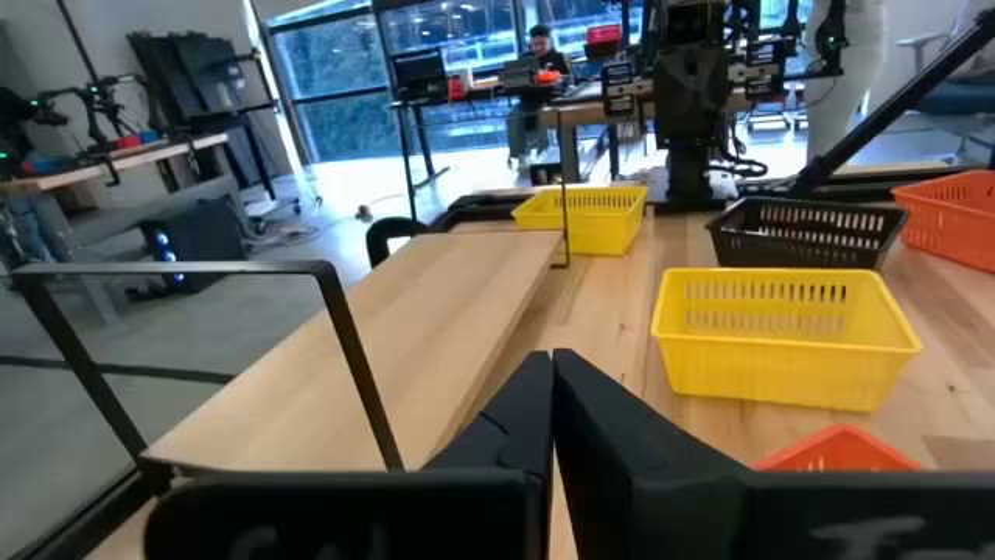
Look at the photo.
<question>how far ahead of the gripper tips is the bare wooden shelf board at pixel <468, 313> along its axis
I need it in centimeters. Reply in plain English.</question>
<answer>The bare wooden shelf board at pixel <468, 313> lies ahead of the gripper tips, along the gripper axis, by 31.4 centimeters.</answer>
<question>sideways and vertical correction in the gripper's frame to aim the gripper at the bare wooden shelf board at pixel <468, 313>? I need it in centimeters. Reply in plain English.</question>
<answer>To center the bare wooden shelf board at pixel <468, 313> on the tool axis, the gripper moves 4.1 centimeters left and 12.0 centimeters down.</answer>
